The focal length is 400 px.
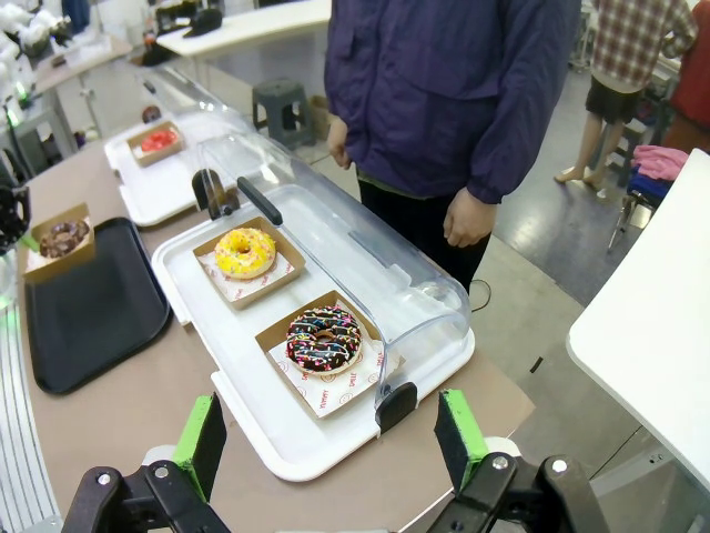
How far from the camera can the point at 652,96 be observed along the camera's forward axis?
104.00 inches

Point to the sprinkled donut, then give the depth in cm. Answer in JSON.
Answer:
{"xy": [323, 339], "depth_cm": 48.5}

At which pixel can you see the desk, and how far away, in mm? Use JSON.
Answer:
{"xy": [134, 412], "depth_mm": 456}

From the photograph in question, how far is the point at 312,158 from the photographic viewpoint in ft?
8.09

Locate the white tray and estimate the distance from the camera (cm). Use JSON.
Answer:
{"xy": [279, 434], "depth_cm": 43.8}

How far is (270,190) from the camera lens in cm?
44.5

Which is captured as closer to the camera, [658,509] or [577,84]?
[658,509]

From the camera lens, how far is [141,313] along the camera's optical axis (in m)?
0.56

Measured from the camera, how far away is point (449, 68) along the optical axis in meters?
0.53

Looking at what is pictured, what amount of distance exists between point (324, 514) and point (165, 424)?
228 millimetres

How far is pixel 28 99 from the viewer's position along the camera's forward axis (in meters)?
1.46

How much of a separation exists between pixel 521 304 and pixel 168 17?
272.7 cm

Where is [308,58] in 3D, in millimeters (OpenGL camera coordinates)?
(-439, 2035, -3398)

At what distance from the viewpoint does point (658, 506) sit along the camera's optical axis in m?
1.02

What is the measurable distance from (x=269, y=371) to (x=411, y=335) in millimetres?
224

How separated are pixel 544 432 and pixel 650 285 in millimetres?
893

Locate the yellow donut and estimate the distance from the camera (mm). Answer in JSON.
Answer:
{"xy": [245, 251], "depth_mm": 612}

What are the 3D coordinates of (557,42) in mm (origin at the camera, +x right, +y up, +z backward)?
(291, 334, -460)

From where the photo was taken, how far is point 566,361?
147.5 centimetres

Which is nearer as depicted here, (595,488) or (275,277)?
(275,277)

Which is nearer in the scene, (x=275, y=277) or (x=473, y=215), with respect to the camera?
(x=275, y=277)
